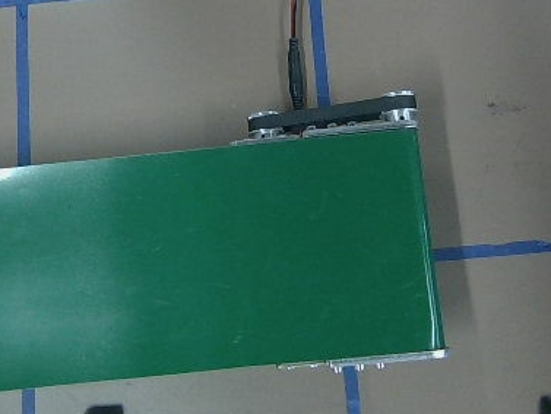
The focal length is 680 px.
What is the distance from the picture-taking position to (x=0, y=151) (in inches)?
20.82

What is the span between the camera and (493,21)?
1.741ft

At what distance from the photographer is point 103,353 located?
0.445 meters

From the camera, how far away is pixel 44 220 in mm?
454

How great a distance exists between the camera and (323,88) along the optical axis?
529 millimetres

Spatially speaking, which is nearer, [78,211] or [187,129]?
[78,211]

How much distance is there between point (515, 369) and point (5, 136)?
0.429 metres

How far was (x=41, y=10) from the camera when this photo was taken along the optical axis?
537 millimetres

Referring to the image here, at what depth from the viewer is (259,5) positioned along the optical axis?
21.05 inches

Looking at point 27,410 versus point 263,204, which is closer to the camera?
point 263,204

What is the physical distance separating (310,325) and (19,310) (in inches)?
7.50

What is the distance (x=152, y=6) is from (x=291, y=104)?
13.8cm

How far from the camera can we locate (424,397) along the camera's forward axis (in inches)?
20.09

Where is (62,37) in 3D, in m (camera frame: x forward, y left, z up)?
(0.535, 0.171, 0.136)

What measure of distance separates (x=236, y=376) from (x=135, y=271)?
12.3cm

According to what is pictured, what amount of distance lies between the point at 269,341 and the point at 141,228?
0.113 m

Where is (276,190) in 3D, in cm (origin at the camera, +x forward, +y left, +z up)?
(45.3, -0.1, 1.1)

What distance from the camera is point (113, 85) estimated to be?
0.531m

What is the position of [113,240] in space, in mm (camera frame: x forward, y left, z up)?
(452, 108, -22)

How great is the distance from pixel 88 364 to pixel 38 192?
0.389 feet

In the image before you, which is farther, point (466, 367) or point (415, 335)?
point (466, 367)
